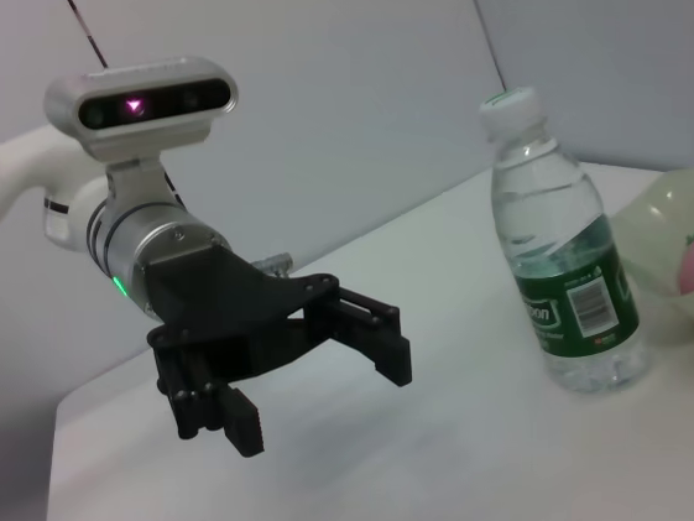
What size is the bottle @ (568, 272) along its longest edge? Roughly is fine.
18 cm.
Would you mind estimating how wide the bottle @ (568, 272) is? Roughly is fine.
6 cm.
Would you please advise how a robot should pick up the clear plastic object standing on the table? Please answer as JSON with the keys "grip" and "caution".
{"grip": "Close the jaws gently around the middle of the body and keep it upright while lifting.", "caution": "Avoid squeezing hard, as the thin plastic could buckle."}
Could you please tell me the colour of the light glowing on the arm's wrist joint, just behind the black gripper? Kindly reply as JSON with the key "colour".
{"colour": "green"}
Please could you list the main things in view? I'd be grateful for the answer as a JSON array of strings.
["robot arm", "black two-fingered gripper", "silver camera module", "plastic bottle", "pale rounded object at the right edge", "table", "wall"]
